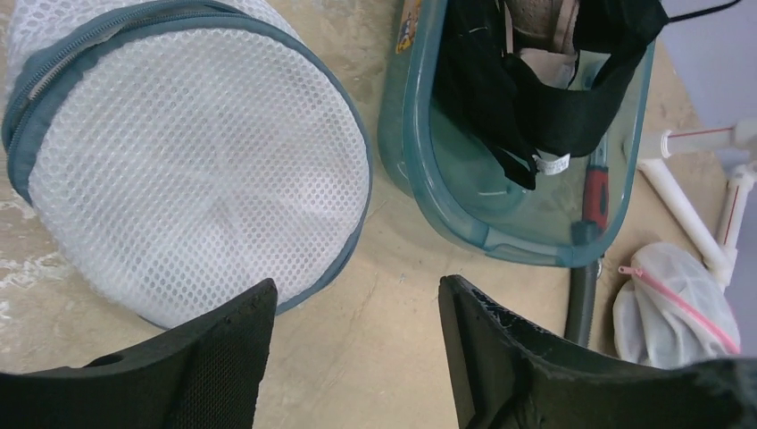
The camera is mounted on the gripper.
| distance from fingertips to the pink zipper seen at x=627, y=270 (cm) | 44.6 |
| the bag seen at x=185, y=140 left or right of hand | left |
| approach-axis distance from the gripper tips to the bag seen at x=185, y=140 (cm) | 6.9 |
